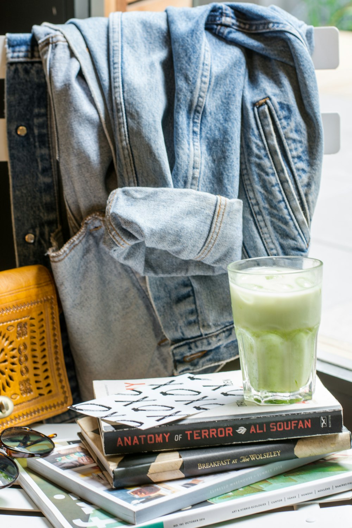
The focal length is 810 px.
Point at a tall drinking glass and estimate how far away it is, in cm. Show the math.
Pixel: (277, 325)
Edges: (275, 256), (279, 402)
Apparent size = √((279 - 275)² + (402 - 256)²) = 146 px
Actual size ≈ 14.0 cm
Distance = focal length × actual size / apparent size = 810 × 14.0 / 146 = 77.7 cm
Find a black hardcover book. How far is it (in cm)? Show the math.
Pixel: (224, 421)
Edges: (101, 429), (342, 415)
Apparent size = √((342 - 101)² + (429 - 415)²) = 241 px
Actual size ≈ 22.8 cm
Distance = focal length × actual size / apparent size = 810 × 22.8 / 241 = 76.6 cm
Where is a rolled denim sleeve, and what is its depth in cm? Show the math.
Pixel: (174, 230)
Edges: (107, 225), (241, 236)
Apparent size = √((241 - 107)² + (236 - 225)²) = 134 px
Actual size ≈ 14.3 cm
Distance = focal length × actual size / apparent size = 810 × 14.3 / 134 = 86.4 cm
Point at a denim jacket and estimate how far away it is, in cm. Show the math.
Pixel: (175, 172)
Edges: (130, 375), (212, 6)
Apparent size = √((212 - 130)² + (375 - 6)²) = 378 px
Actual size ≈ 42.4 cm
Distance = focal length × actual size / apparent size = 810 × 42.4 / 378 = 90.9 cm
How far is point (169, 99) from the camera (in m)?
0.918
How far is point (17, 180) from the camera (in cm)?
94.5
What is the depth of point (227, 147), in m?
0.895
